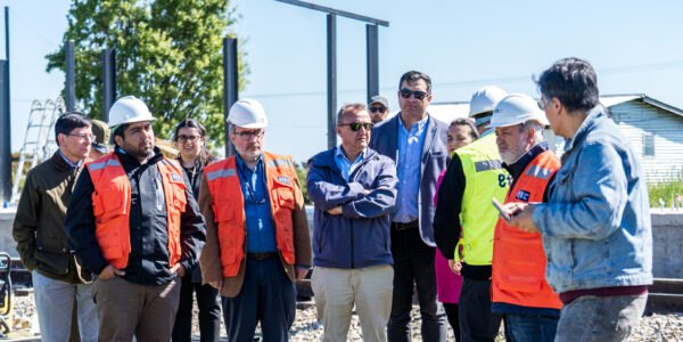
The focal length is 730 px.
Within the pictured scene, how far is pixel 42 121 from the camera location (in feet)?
83.9

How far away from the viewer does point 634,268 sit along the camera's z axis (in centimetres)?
294

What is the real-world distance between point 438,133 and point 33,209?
3181 mm

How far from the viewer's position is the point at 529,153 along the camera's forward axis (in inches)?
153

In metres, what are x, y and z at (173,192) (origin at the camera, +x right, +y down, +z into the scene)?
(-1.14, 0.14, 4.97)

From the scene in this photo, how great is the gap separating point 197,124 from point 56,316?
2122mm

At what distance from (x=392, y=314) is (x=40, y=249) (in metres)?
2.74

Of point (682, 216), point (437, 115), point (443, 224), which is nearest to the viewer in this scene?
point (443, 224)

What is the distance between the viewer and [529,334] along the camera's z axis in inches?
145

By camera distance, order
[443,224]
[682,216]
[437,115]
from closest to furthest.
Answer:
1. [443,224]
2. [682,216]
3. [437,115]

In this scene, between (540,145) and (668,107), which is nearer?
(540,145)

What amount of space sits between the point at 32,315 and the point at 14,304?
4.28 feet

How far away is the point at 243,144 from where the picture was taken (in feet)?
17.4

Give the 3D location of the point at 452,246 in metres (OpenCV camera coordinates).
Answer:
(0.71, 0.49, 4.70)

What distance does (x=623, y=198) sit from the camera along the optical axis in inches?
114

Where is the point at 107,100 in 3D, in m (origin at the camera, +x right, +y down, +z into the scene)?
(-4.95, -1.48, 15.52)

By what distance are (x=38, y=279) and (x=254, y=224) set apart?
178cm

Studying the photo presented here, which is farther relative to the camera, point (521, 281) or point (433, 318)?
point (433, 318)

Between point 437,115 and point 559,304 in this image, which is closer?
point 559,304

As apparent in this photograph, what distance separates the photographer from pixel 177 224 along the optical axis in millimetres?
4945

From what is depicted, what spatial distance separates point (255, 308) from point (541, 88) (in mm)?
2741

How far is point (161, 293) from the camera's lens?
4812 millimetres

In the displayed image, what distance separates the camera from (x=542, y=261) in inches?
144
